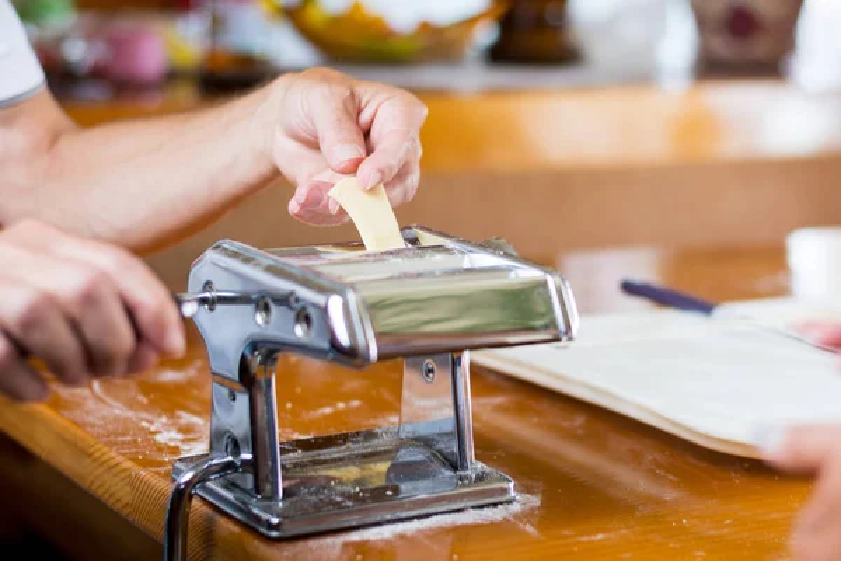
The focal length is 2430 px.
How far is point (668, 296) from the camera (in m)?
2.343
